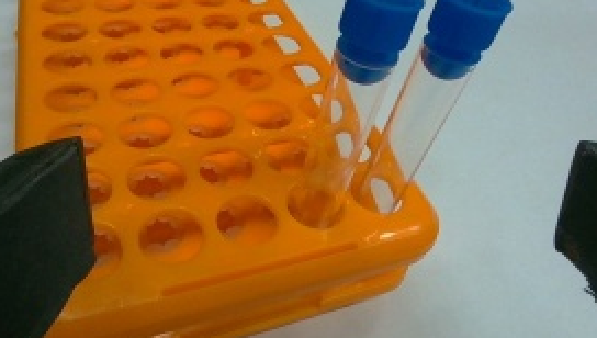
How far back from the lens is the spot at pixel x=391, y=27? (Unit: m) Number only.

0.098

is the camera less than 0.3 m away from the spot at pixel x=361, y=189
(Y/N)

Y.

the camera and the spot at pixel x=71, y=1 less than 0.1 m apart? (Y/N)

N.

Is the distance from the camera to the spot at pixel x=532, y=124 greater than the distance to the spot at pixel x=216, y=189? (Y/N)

Y.

